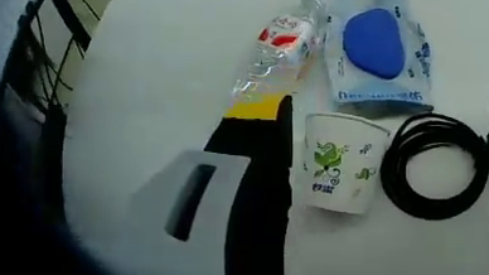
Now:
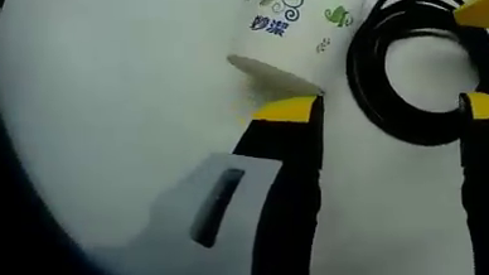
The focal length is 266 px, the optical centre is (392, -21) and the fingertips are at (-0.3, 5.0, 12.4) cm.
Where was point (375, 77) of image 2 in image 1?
[400, 186]
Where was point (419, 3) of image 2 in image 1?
[428, 125]
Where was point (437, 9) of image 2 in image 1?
[442, 127]
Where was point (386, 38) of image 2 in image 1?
[405, 156]
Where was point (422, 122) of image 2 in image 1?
[440, 206]
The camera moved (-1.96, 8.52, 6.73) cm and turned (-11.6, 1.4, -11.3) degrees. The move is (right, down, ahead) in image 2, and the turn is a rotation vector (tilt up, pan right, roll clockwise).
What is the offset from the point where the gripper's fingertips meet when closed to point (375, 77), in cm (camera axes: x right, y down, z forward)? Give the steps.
In image 1: (400, 186)
Lens distortion: too large to triangulate
Depth ≈ 15.3 cm
Right of the camera ≈ -1.0 cm
Down from the camera ≈ 5.9 cm
Offset = (right, down, depth) - fingertips = (-1.0, 5.9, 15.3) - (-0.3, 5.0, 12.4) = (-0.7, 0.9, 2.9) cm
If I closed now, would that point be between the fingertips? no
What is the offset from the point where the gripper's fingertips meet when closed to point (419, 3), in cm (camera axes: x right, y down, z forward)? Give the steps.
In image 1: (428, 125)
Lens distortion: too large to triangulate
Depth ≈ 19.8 cm
Right of the camera = (x - centre x) * depth / focal length = (419 - 392) * 19.8 / 266 = 2.0 cm
Down from the camera = (y - centre y) * depth / focal length = (3 - (-21)) * 19.8 / 266 = 1.8 cm
Offset = (right, down, depth) - fingertips = (2.0, 1.8, 19.8) - (-0.3, 5.0, 12.4) = (2.3, -3.2, 7.4) cm
If I closed now, would that point be between the fingertips? no
